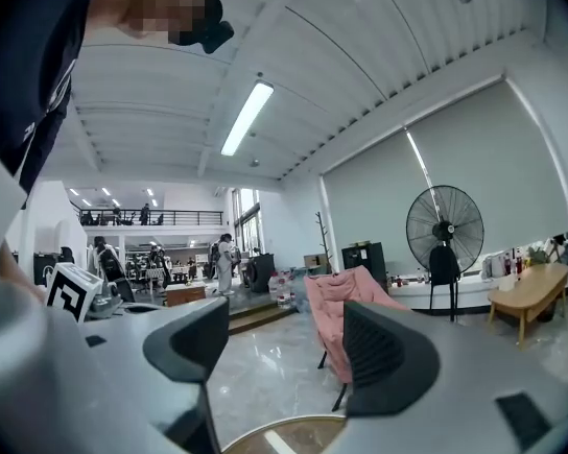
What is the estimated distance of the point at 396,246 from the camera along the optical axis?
2060 millimetres

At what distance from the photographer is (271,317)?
99.00 inches

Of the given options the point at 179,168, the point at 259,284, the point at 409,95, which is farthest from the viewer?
the point at 259,284

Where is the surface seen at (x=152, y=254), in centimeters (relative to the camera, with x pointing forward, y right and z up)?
(498.3, -499.8, -107.7)

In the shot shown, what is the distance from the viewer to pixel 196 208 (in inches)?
225.11

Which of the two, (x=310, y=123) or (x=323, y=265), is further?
(x=323, y=265)

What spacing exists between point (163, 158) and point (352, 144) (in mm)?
3333

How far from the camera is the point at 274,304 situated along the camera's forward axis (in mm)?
2933

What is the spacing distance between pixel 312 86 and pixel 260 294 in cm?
391.5

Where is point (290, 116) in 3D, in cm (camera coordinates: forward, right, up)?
(196.3, 9.8, 158.2)

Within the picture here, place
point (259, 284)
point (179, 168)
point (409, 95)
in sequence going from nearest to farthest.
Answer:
point (409, 95)
point (179, 168)
point (259, 284)

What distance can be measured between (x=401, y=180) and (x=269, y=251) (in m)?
3.689

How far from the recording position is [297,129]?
2256 millimetres

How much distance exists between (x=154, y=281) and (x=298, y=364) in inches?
203.82

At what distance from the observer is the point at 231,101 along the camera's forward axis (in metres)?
1.556

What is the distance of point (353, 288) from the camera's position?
137.5cm

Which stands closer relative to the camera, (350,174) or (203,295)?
(203,295)

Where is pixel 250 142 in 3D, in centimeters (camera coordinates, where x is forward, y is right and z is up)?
(239.8, -56.8, 141.0)

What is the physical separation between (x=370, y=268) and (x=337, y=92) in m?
2.245

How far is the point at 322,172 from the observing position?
121.91 inches

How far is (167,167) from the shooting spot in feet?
8.191

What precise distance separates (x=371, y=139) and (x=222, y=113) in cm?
219.7
